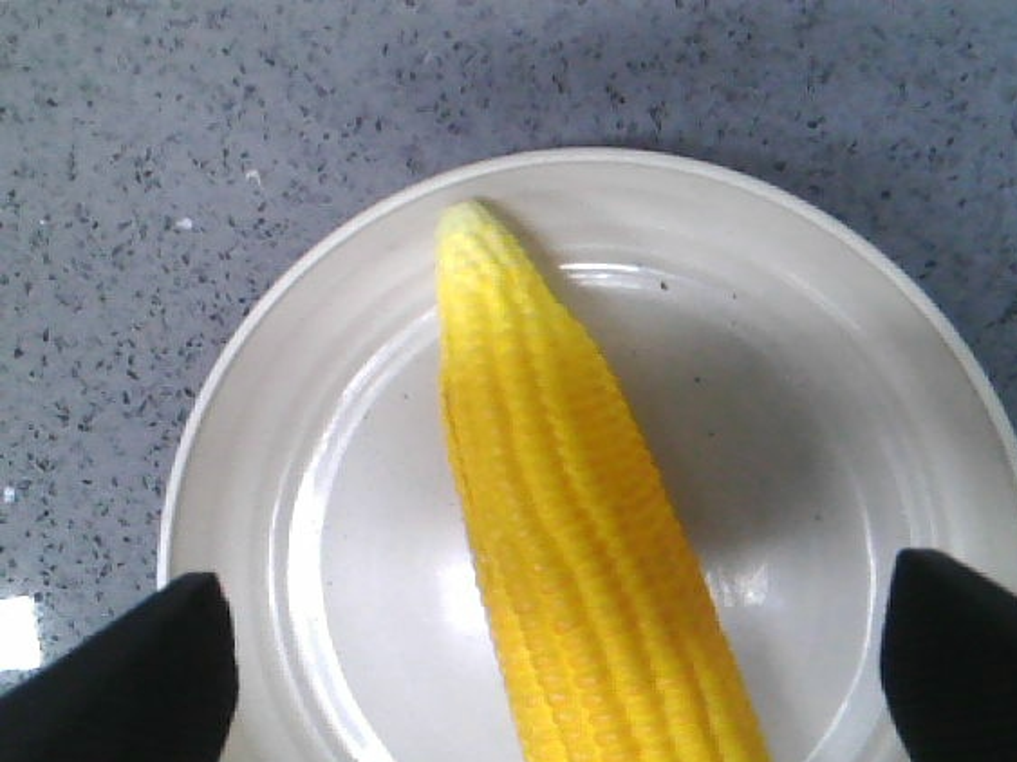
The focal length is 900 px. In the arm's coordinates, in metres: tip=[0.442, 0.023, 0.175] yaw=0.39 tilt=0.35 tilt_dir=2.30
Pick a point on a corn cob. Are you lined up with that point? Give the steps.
Corn cob: pixel (643, 748)
Spot straight below the gripper: (584, 542)
Offset right in the image ≈ 0.012 m
Offset up in the image ≈ -0.035 m
Image right, in the arm's axes = (cos(yaw), sin(yaw)) = (cos(0.39), sin(0.39)) = (0.925, 0.380)
Image up, in the arm's axes = (-sin(yaw), cos(yaw)) = (-0.380, 0.925)
Move = offset right × image right + offset up × image up = 0.012 × (0.925, 0.380) + (-0.035) × (-0.380, 0.925) = (0.024, -0.028) m
Goal = tip + move = (0.442, 0.023) + (0.024, -0.028) = (0.466, -0.005) m
Distance to move = √(0.024² + (-0.028)²) = 0.037 m
Lined up (within 0.02 m)? 0.037 ≥ 0.02, so no
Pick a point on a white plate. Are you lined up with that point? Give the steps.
White plate: pixel (828, 432)
Spot straight below the gripper: (584, 542)
Offset right in the image ≈ 0.053 m
Offset up in the image ≈ 0.018 m
Image right, in the arm's axes = (cos(yaw), sin(yaw)) = (cos(0.39), sin(0.39)) = (0.925, 0.380)
Image up, in the arm's axes = (-sin(yaw), cos(yaw)) = (-0.380, 0.925)
Move = offset right × image right + offset up × image up = 0.053 × (0.925, 0.380) + 0.018 × (-0.380, 0.925) = (0.042, 0.037) m
Goal = tip + move = (0.442, 0.023) + (0.042, 0.037) = (0.484, 0.060) m
Distance to move = √(0.042² + 0.037²) = 0.056 m
Lined up (within 0.02 m)? 0.056 ≥ 0.02, so no
